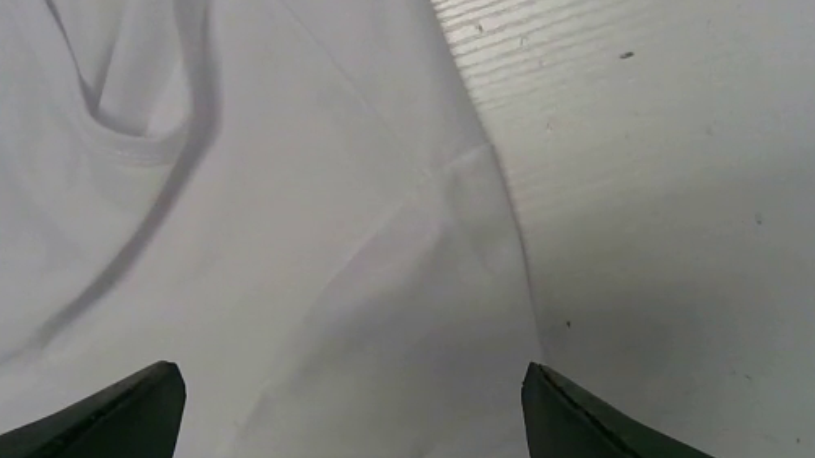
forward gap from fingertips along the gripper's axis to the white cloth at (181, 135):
5.3 inches
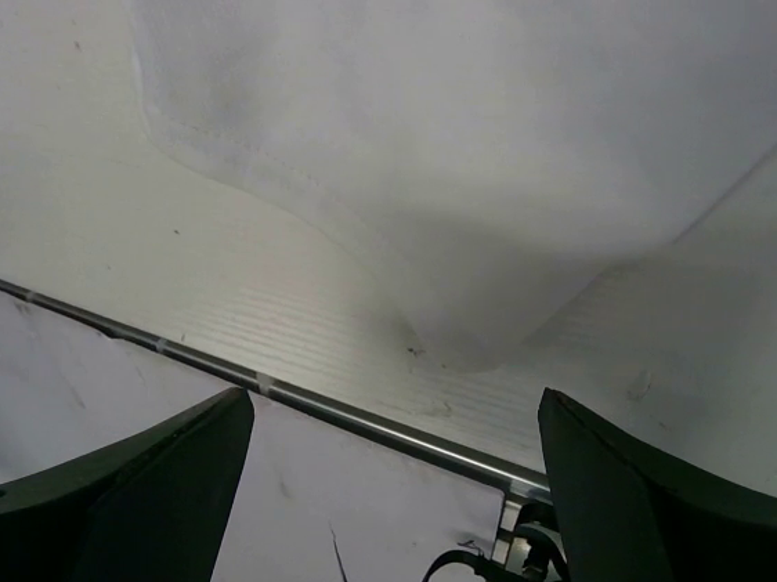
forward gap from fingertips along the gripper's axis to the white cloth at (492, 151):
1.9 inches
